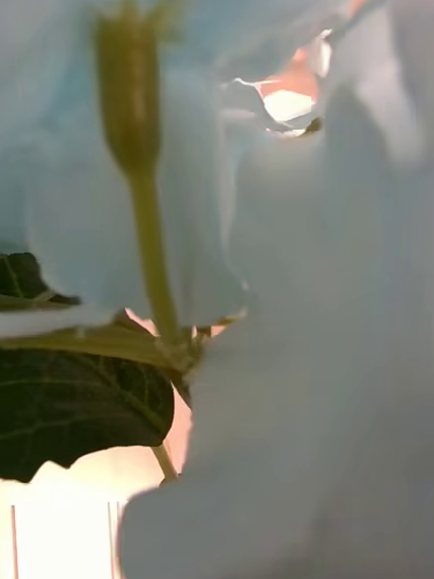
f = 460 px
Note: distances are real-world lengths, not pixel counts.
est. distance the spot at (89,493) to the spot at (78,559)	32 millimetres
estimated depth of the spot at (78,559)	222 millimetres
the spot at (65,496) camera range	221 millimetres
depth of the spot at (89,493)	221 millimetres
sensor-to-spot at (72,499) distance	221 millimetres
the spot at (61,510) distance to camera	222 millimetres
the spot at (81,482) to the spot at (72,499) straight line	10 millimetres
